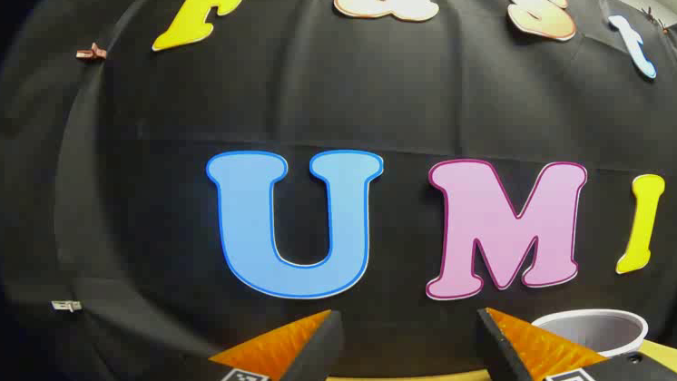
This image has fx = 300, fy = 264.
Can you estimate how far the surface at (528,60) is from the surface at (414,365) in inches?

30.8 in

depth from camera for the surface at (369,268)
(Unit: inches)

19.9 in

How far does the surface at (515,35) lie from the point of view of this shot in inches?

17.3 in

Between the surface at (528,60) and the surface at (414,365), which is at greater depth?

the surface at (414,365)

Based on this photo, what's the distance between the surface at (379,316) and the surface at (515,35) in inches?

27.9 in

